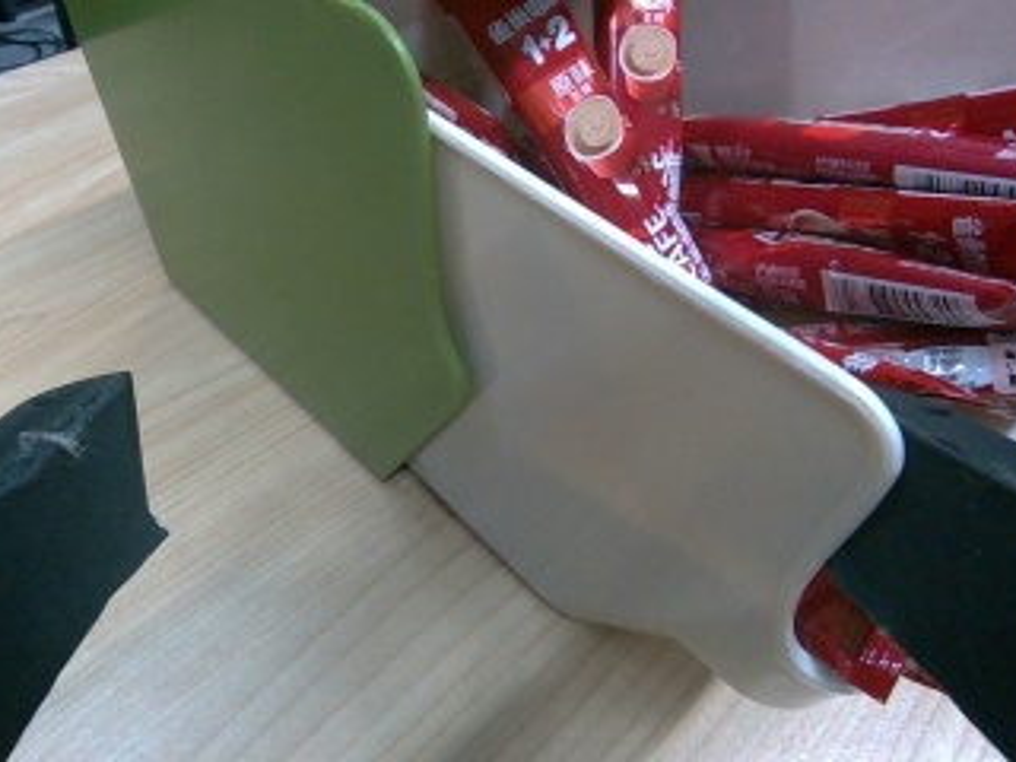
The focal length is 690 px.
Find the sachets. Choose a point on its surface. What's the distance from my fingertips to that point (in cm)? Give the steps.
Where the fingertips would meet: at (468, 427), depth ≈ 11.4 cm
Sachets: at (881, 160), depth ≈ 16.0 cm
Forward = object depth - fingertip depth = 16.0 - 11.4 = 4.6 cm
Right of the fingertips ≈ 10.1 cm
Down from the fingertips ≈ -5.9 cm
Distance = √(forward² + right² + down²) = √(4.6² + 10.1² + (-5.9)²) = 12.6 cm
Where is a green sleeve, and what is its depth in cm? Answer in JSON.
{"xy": [274, 207], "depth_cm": 15.0}
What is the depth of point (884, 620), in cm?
7.2
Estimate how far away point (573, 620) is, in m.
0.170
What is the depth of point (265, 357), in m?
0.211
